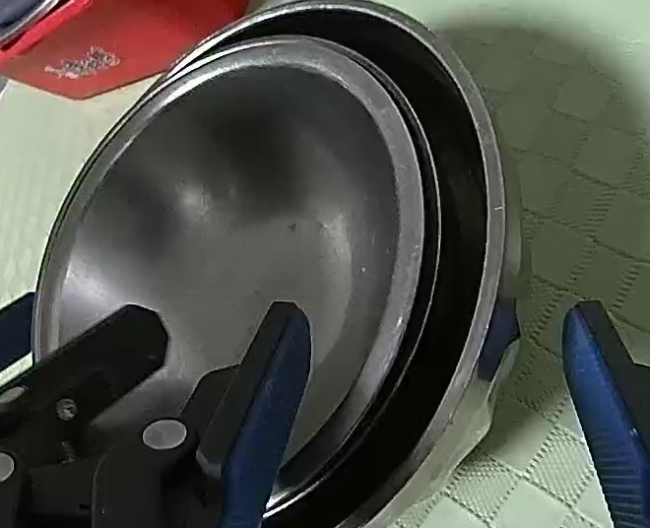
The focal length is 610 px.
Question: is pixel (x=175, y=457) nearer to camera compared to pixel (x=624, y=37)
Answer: Yes.

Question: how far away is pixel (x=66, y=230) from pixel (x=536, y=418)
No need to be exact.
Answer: About 14 centimeters.

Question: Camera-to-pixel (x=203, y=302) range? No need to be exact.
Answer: About 18 centimeters.

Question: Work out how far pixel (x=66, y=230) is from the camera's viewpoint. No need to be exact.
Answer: About 18 centimeters.

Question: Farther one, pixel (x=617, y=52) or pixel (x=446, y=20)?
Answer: Pixel (x=446, y=20).

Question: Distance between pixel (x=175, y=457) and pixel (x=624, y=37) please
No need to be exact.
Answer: About 17 centimeters.

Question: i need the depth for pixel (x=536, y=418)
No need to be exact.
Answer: About 14 centimeters.

